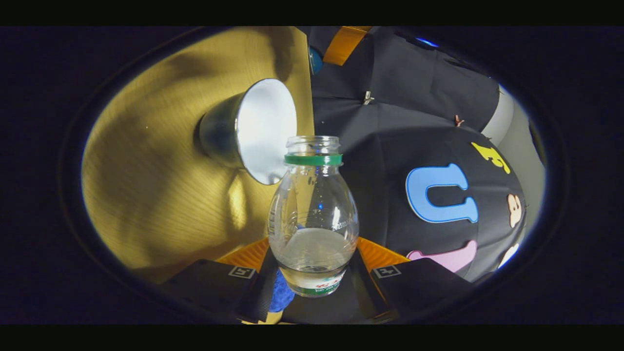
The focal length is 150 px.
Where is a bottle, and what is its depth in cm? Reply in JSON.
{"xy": [313, 213], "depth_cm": 8.8}
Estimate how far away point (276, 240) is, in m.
0.094
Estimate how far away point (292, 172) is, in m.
0.093
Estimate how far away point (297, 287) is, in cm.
10.5
